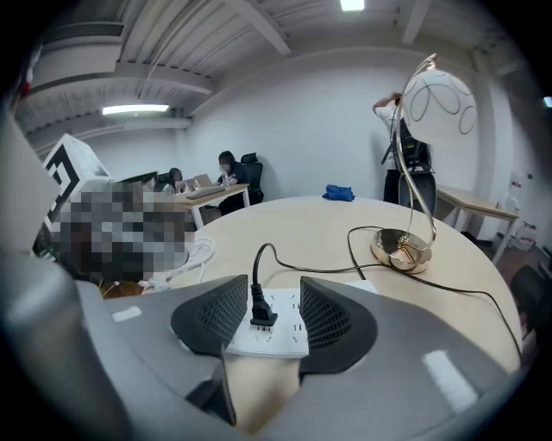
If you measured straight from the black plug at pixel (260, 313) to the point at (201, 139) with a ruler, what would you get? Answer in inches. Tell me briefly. Around 121.5 inches.
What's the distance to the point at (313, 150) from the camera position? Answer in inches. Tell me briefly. The point at (313, 150) sits about 56.9 inches away.
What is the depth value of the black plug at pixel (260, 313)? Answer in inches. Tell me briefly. 4.2 inches from the camera.
